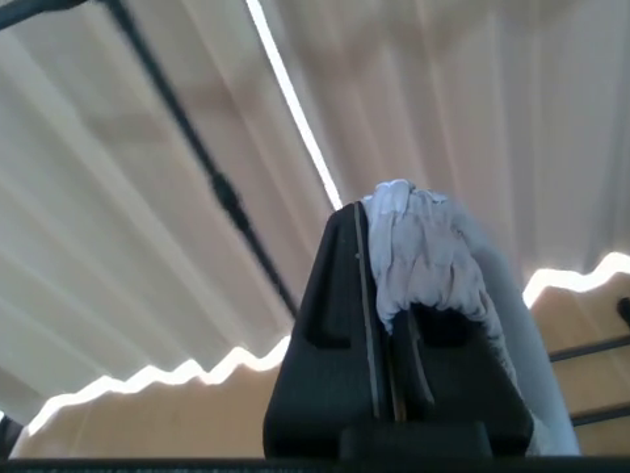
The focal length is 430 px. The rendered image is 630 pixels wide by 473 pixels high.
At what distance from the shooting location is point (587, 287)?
46.70 inches

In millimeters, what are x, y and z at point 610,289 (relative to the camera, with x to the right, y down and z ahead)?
(827, 148, 1157)

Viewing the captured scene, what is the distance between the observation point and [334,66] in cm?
81.6

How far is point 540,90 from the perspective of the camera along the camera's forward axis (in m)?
0.851

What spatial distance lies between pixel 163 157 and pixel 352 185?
0.416m

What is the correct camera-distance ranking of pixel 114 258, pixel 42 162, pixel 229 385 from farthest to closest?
pixel 229 385, pixel 114 258, pixel 42 162

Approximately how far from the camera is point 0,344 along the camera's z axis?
1384 mm

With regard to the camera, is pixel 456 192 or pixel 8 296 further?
pixel 8 296

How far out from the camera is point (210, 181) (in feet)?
1.985

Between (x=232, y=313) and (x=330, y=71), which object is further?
(x=232, y=313)

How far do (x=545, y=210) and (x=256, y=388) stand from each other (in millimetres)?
988

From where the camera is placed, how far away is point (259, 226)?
1.066 metres

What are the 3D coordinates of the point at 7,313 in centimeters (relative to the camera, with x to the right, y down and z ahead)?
(-87.1, 21.8, 127.4)

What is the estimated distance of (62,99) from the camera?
0.837 m

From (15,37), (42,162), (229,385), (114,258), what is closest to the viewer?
(15,37)

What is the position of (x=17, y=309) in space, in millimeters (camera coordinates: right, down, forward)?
(-835, 206, 1263)

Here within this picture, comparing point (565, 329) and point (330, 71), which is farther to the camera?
point (565, 329)

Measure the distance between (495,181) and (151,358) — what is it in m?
1.166

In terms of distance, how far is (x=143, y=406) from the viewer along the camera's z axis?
1486 mm

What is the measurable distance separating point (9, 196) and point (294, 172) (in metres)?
0.638

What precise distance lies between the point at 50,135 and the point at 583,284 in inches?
54.32

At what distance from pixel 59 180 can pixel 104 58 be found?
0.322 metres

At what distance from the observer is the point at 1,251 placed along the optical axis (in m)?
1.113
